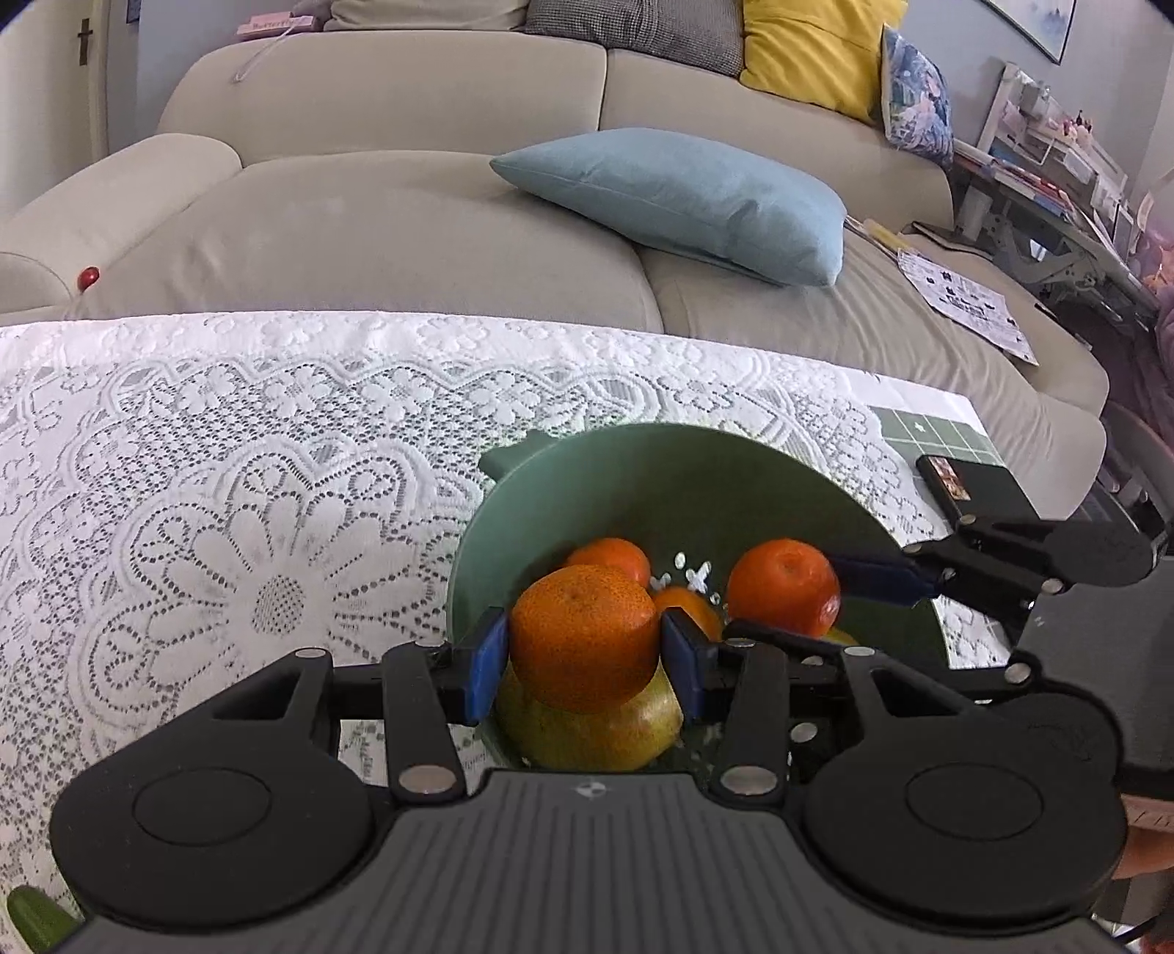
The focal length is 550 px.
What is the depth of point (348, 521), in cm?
27.7
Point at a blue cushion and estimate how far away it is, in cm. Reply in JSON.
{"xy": [690, 197], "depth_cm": 57.1}
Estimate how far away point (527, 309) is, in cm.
48.5
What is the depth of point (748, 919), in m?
0.039
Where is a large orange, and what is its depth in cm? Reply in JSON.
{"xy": [609, 548], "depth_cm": 24.1}
